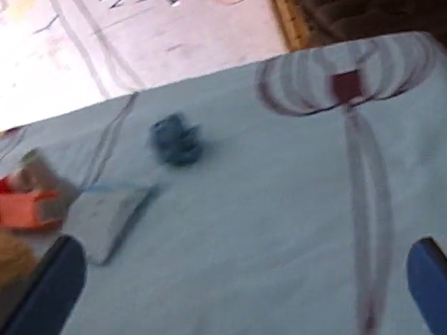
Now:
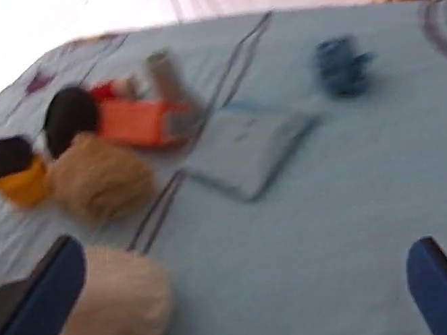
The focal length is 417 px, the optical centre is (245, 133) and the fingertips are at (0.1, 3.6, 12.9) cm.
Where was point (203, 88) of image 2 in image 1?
[76, 174]
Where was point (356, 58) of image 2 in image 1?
[186, 132]
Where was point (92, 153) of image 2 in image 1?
out of view
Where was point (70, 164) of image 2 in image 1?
out of view
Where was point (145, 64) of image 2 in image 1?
[22, 162]
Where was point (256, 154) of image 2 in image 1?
[105, 227]
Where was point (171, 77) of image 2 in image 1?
[44, 171]
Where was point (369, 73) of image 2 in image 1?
[200, 141]
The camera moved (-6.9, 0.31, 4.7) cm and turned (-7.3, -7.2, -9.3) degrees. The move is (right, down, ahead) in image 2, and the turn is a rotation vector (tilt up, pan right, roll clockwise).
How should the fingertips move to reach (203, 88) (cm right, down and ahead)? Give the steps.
Same point in image 1: (76, 174)
Lens distortion: too large to triangulate
Depth ≈ 29.6 cm
Right of the camera = (x − centre x) × depth / focal length = (203 − 245) × 29.6 / 417 = -3.0 cm
Down from the camera = (y − centre y) × depth / focal length = (88 − 133) × 29.6 / 417 = -3.2 cm
From the fingertips = (right, down, depth) − fingertips = (-3.0, -3.2, 29.6) − (0.1, 3.6, 12.9) = (-3.1, -6.8, 16.7) cm
Is that point where the fingertips would close? no
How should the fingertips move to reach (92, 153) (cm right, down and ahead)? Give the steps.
Same point in image 1: out of view, so can't triangulate
Depth ≈ 21.8 cm
Right of the camera ≈ -8.4 cm
Down from the camera ≈ 1.1 cm
From the fingertips = (right, down, depth) − fingertips = (-8.4, 1.1, 21.8) − (0.1, 3.6, 12.9) = (-8.5, -2.5, 8.9) cm
Is that point where the fingertips would close? no
